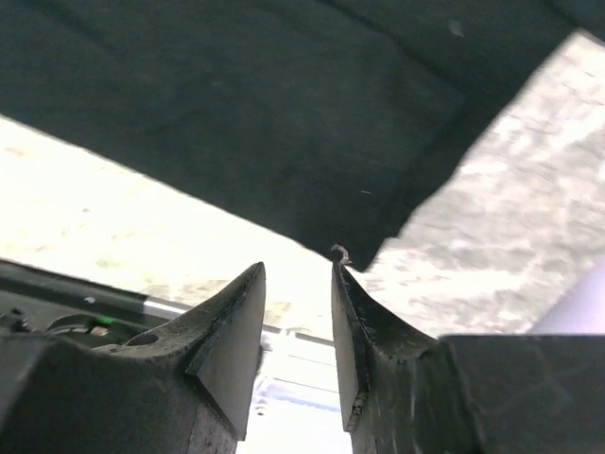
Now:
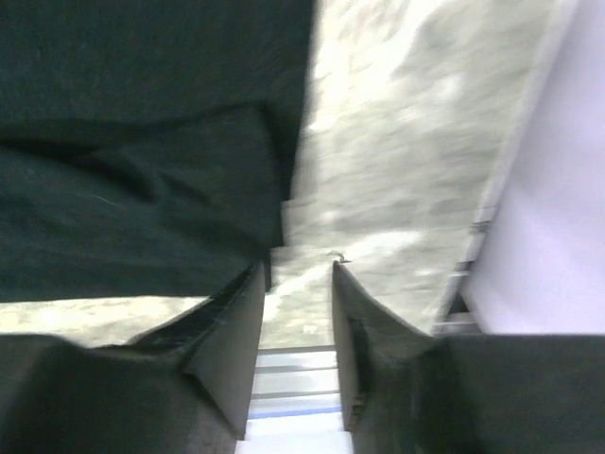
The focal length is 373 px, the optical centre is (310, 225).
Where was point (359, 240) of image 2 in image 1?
[470, 272]
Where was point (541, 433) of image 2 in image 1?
on the gripper
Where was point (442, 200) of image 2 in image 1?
[554, 258]
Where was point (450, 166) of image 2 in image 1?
[574, 233]
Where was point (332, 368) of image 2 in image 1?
hidden
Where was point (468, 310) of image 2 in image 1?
hidden
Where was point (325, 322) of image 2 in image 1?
hidden
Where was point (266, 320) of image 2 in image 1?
hidden
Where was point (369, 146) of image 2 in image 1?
[520, 196]
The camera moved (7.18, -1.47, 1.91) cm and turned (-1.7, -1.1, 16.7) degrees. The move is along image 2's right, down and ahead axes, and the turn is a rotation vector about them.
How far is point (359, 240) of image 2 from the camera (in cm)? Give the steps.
In image 1: (470, 272)
Lens distortion: small
Corrected for the turn = (470, 272) rotated by (1.7, 1.1, -16.7) degrees = (483, 212)
Parallax in x = 483 - 359 = 124 px
Pixels from centre = 483 - 310 = 173 px
Depth = (focal length * move right - pixels from centre * move ahead) / parallax = (373 * 7.18 - 173 * 1.91) / 124 = (2678.14 - 330.43) / 124 = 2347.71 / 124 = 18.9 cm
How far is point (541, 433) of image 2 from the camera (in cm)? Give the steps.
In image 1: it moves with the camera, so can't triangulate
Estimated depth ~ 2.9 cm
